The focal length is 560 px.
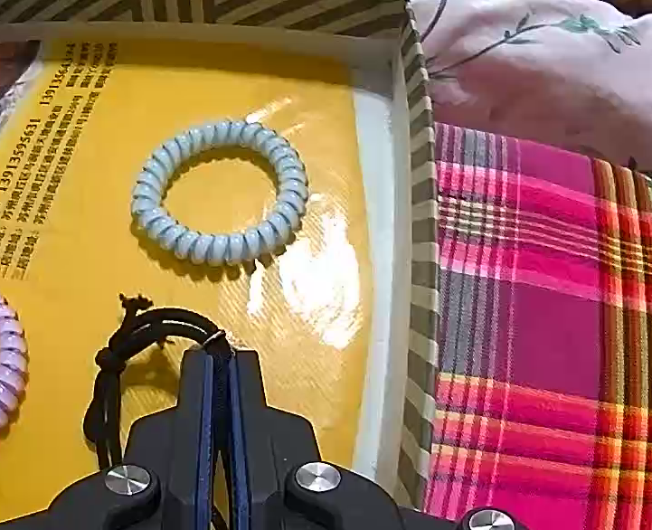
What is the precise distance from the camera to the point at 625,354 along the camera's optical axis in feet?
0.532

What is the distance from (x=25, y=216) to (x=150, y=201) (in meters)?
0.045

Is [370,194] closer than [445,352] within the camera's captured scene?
No

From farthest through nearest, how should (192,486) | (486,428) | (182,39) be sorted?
(182,39), (486,428), (192,486)

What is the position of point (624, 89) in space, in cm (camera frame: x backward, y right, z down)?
(-31.9, 20.4, -10.9)

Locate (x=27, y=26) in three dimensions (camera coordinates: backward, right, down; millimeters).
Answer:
(-196, -123, -102)

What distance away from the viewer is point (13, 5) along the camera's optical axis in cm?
18.8

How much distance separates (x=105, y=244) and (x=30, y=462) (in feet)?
0.229

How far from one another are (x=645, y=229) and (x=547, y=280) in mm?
55

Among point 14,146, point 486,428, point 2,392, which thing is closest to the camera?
point 2,392

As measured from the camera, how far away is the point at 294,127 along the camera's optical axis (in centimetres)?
19.1

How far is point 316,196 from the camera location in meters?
0.177

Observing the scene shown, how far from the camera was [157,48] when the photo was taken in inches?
7.95

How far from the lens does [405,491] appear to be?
0.113 metres

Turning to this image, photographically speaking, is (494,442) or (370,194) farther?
(370,194)

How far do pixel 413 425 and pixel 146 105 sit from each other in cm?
14.5

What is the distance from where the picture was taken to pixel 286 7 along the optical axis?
19.0cm

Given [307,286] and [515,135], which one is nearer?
[307,286]

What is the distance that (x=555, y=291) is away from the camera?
0.171 m

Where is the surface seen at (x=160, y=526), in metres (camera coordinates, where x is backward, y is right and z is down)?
(-0.069, -0.021, 0.037)

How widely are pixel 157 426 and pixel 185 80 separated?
0.148 meters

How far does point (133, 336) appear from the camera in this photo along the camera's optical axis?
0.135m

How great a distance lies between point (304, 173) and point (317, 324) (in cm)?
4.8
